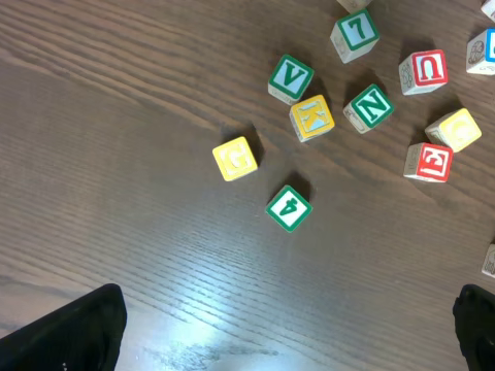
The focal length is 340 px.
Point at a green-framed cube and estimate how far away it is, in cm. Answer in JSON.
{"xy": [288, 209], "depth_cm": 28.8}
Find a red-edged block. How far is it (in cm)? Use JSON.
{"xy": [427, 166], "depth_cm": 29.3}
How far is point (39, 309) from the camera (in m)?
0.308
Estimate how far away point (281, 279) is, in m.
0.318
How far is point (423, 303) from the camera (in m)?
0.325
